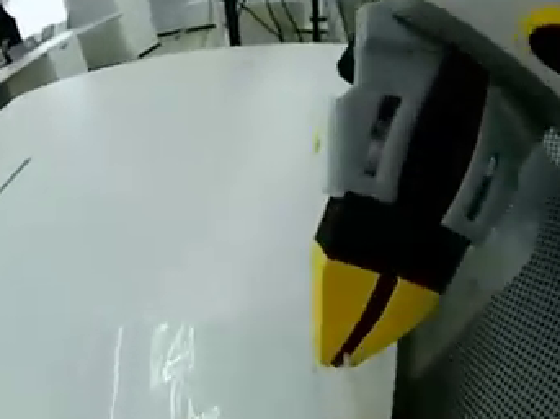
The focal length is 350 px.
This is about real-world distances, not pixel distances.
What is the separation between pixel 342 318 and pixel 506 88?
10.9cm

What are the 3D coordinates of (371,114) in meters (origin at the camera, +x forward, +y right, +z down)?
(0.109, 0.029, -0.032)

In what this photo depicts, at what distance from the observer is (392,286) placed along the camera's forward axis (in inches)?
4.95

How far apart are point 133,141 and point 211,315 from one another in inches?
12.66

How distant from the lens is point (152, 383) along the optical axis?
0.197m

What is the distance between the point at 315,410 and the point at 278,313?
7.3cm

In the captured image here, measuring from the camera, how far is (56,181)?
411 millimetres

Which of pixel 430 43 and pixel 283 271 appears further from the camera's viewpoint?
pixel 283 271

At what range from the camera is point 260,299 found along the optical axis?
0.240 metres

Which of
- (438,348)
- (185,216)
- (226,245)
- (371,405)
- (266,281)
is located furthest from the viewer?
(185,216)

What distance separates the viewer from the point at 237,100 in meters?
0.503

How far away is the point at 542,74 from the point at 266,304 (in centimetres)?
21.4

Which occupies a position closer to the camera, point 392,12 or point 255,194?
point 392,12

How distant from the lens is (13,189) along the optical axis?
427 mm

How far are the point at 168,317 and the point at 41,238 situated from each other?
21.5cm

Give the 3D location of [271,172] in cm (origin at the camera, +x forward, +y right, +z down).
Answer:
(35.3, -0.8, -3.9)

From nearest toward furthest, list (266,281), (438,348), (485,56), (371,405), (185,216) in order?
(485,56) → (371,405) → (438,348) → (266,281) → (185,216)

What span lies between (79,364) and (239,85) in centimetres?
47.2

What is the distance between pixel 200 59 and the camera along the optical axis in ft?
2.347

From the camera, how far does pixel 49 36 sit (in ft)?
11.943

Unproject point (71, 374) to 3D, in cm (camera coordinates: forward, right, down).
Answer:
(20.4, -16.0, 11.6)

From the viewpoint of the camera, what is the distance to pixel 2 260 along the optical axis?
1.016 ft

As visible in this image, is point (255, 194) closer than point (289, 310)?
No
